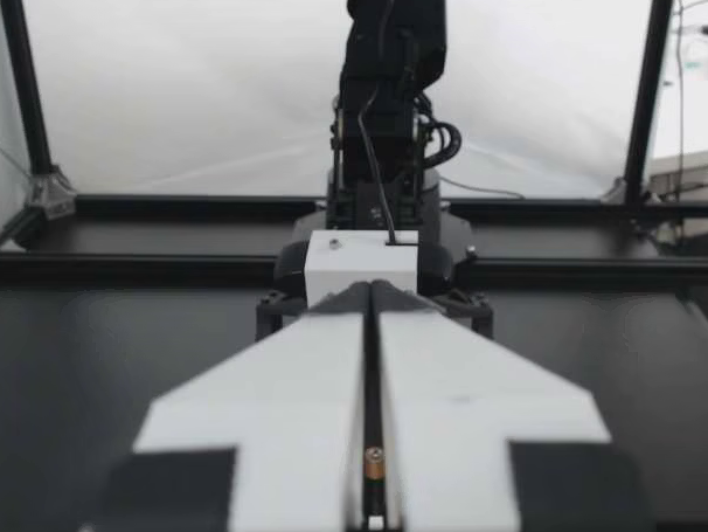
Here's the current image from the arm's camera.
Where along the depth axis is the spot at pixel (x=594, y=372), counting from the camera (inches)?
about 24.3in

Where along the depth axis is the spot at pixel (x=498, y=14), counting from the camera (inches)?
about 34.7in

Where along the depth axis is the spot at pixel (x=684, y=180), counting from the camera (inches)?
about 39.4in

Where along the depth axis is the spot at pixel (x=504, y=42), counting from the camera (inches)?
about 35.2in

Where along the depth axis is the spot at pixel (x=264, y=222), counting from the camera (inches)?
about 35.5in

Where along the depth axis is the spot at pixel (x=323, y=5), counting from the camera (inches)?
about 34.8in

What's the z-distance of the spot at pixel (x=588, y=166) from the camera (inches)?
about 37.5in

